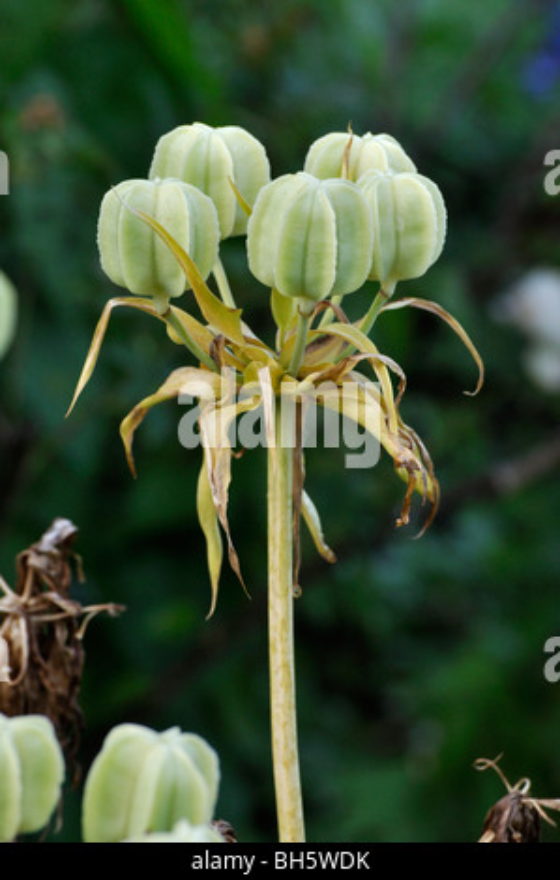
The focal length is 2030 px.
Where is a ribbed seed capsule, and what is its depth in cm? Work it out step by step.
Pixel: (145, 244)
Edges: (117, 283), (195, 188)
Size in pixels = √((195 − 117)² + (283 − 188)²) = 123 px
Actual size ≈ 2.7 cm
Distance = focal length × actual size ÷ size in pixels = 2030 × 2.7 ÷ 123 = 44.6 cm
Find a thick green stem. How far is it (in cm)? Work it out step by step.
Pixel: (283, 635)
Edges: (276, 410), (287, 841)
Size in pixels = √((287 − 276)² + (841 − 410)²) = 431 px
Actual size ≈ 8.9 cm
Distance = focal length × actual size ÷ size in pixels = 2030 × 8.9 ÷ 431 = 41.9 cm
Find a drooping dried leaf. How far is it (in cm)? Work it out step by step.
Pixel: (221, 461)
Edges: (221, 401), (248, 594)
Size in pixels = √((248 − 221)² + (594 − 401)²) = 195 px
Actual size ≈ 4.2 cm
Distance = focal length × actual size ÷ size in pixels = 2030 × 4.2 ÷ 195 = 43.7 cm
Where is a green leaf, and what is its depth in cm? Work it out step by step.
Pixel: (210, 532)
Edges: (203, 461), (210, 616)
Size in pixels = √((210 − 203)² + (616 − 461)²) = 155 px
Actual size ≈ 3.5 cm
Distance = focal length × actual size ÷ size in pixels = 2030 × 3.5 ÷ 155 = 45.8 cm
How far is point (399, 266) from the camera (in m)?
0.47
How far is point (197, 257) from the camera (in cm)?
45.4
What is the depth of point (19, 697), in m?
0.47
